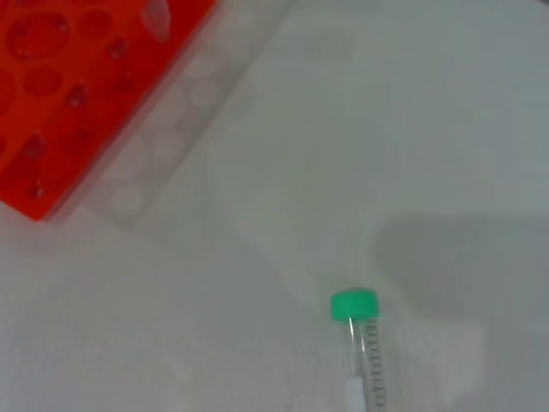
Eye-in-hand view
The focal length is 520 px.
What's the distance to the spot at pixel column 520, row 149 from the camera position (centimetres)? 28.0
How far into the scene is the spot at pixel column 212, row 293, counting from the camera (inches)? 9.8
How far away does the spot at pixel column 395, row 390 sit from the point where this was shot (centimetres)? 23.8
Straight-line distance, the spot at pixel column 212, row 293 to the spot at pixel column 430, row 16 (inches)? 8.1
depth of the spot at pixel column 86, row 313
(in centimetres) 24.6
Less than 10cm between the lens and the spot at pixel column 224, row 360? Nope
